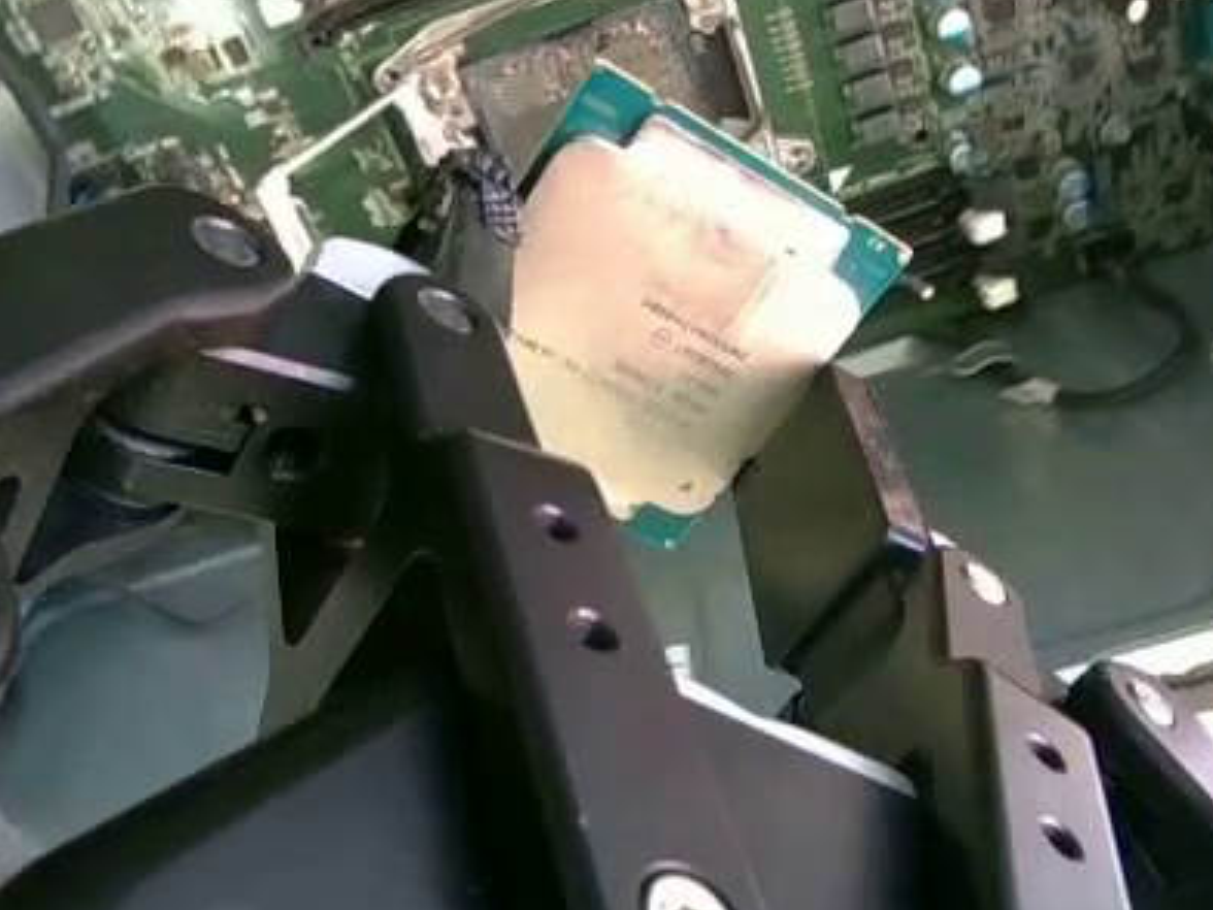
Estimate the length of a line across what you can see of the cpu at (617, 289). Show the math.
Real size ≈ 4.2 cm
Edge pixels: (520, 228), (795, 401)
Apparent size = √((795 − 520)² + (401 − 228)²) = 325 px
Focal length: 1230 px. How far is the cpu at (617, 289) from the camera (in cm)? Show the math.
Depth = focal length × real size / apparent size = 1230 × 4.2 / 325 = 15.9 cm
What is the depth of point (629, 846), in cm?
6.6
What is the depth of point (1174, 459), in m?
0.277
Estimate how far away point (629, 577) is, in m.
0.088
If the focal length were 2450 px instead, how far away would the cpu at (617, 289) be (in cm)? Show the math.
Depth = focal length × real size / apparent size = 2450 × 4.2 / 325 = 31.7 cm
